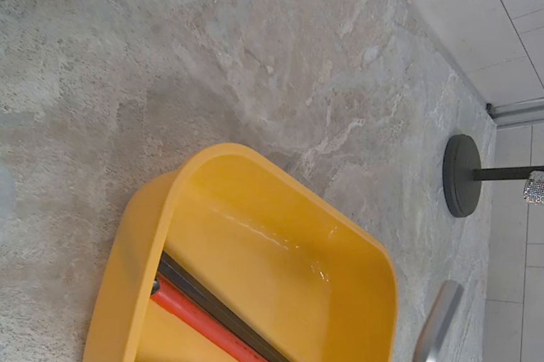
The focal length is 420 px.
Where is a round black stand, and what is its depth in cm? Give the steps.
Position in the image: (462, 162)
Endpoints: (460, 134), (462, 216)
Size in the image = √((462 - 460)² + (216 - 134)²) = 82 px
Real size ≈ 10.9 cm
Depth = focal length × real size / size in the image = 420 × 10.9 / 82 = 55.8 cm
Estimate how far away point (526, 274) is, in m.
0.703
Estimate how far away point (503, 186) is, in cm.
73.9
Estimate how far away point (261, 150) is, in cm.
32.6
